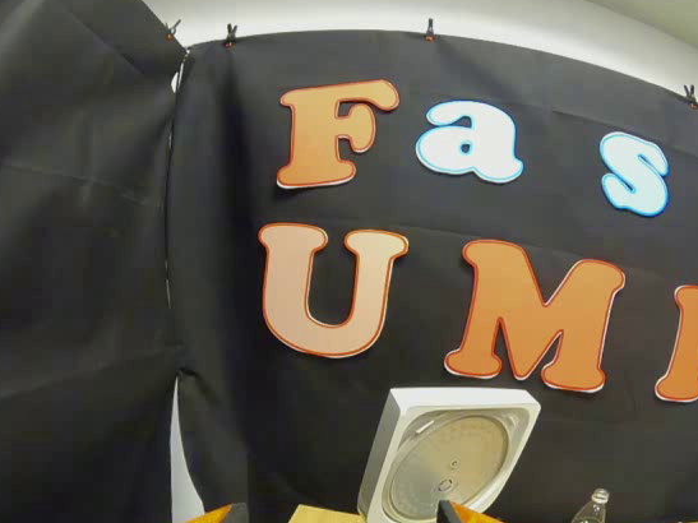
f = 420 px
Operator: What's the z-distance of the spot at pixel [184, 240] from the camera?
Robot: 95.2 centimeters
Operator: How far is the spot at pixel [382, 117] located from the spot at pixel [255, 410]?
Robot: 86.3 centimeters
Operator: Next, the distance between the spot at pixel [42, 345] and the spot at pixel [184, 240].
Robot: 48.5 centimeters
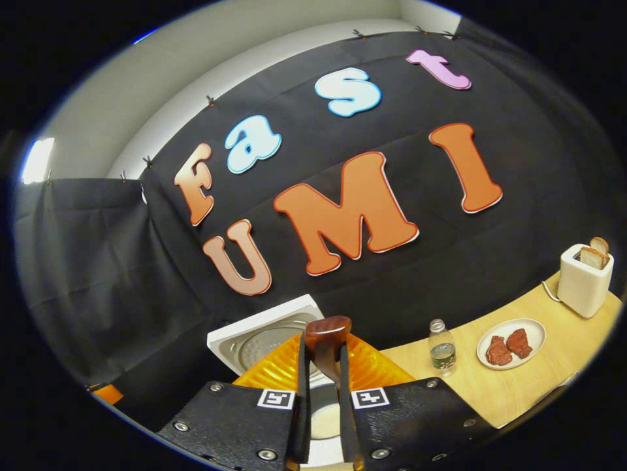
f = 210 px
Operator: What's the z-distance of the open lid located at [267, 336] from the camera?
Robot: 33.2 centimeters
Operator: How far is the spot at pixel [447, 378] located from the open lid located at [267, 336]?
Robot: 46.3 centimeters
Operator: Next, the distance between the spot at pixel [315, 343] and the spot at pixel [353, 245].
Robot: 52.0 centimeters
